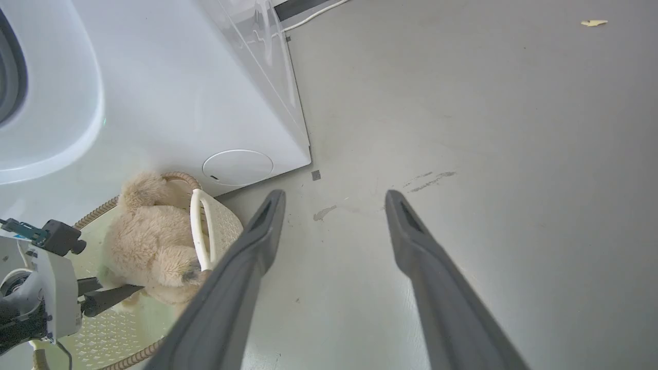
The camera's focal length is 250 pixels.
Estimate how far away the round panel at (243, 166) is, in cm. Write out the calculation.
Physical size ≈ 11.6 cm
Edge pixels: (204, 175), (271, 160)
Apparent size = √((271 − 204)² + (175 − 160)²) = 69 px
Depth = focal length × physical size / apparent size = 250 × 11.6 / 69 = 42.0 cm
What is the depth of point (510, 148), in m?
0.409
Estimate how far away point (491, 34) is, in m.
0.506
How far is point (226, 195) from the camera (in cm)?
52.2
